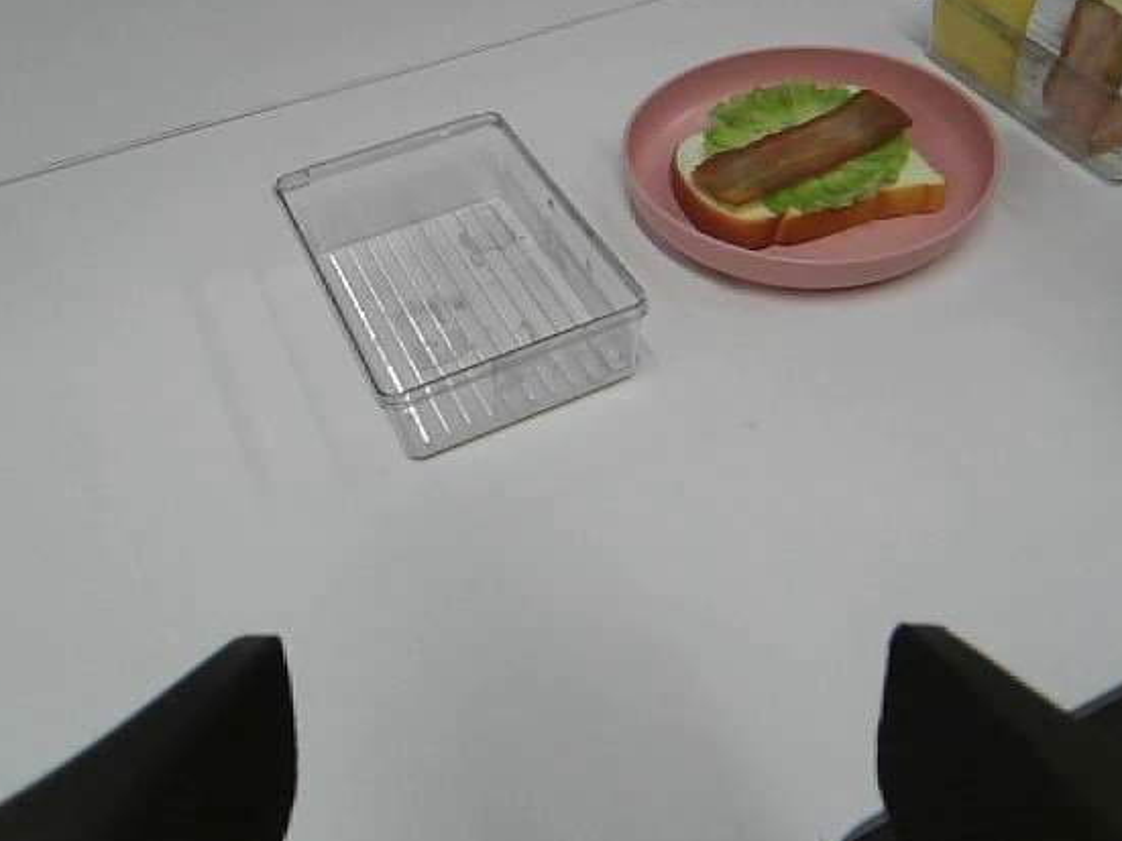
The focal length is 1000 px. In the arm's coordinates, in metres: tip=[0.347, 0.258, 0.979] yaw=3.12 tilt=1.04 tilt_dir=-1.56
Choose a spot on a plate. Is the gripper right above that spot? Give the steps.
Plate: pixel (811, 267)
Going straight down, the gripper lands: below the image
Offset right in the image: about 0.110 m
Offset up in the image: about 0.339 m
Image right, in the arm's axes = (cos(yaw), sin(yaw)) = (cos(3.12), sin(3.12)) = (-1.000, 0.022)
Image up, in the arm's axes = (-sin(yaw), cos(yaw)) = (-0.022, -1.000)
Move = offset right * image right + offset up * image up = 0.110 * (-1.000, 0.022) + 0.339 * (-0.022, -1.000) = (-0.117, -0.337) m
Goal = tip + move = (0.347, 0.258) + (-0.117, -0.337) = (0.230, -0.079) m
Distance to move = sqrt((-0.117)^2 + (-0.337)^2) = 0.357 m
Lined up (within 0.02 m)? 0.357 >= 0.02, so no
